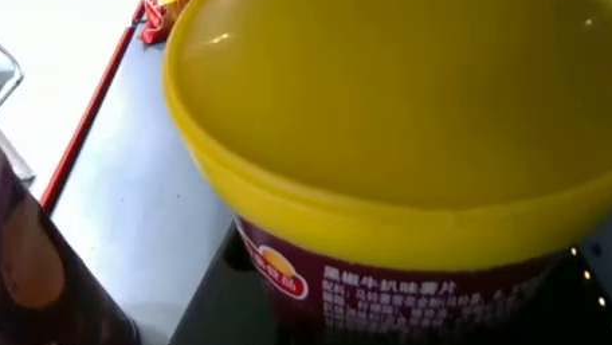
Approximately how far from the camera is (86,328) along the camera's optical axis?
21.2 cm

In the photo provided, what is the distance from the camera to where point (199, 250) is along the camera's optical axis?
27.8 centimetres

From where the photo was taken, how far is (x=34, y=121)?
1.809 m

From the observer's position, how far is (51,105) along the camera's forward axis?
6.112ft

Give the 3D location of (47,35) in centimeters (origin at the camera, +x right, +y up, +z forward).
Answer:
(-129.6, 69.1, 226.3)

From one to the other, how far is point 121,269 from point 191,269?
43 mm

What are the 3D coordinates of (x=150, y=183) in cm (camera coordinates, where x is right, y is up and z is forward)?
(-10.8, -0.7, 31.5)

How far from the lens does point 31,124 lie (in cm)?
180.5

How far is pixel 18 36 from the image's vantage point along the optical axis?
7.560ft

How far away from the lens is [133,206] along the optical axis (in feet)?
1.001

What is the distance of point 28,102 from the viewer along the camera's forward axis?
190.6cm

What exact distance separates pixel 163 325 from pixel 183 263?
0.120 feet

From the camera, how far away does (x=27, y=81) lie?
201.8 cm

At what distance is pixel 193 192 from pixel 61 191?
10.6cm

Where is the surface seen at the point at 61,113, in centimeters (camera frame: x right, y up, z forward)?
(-98.1, 23.9, 181.8)

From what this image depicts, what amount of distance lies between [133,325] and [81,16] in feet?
8.253
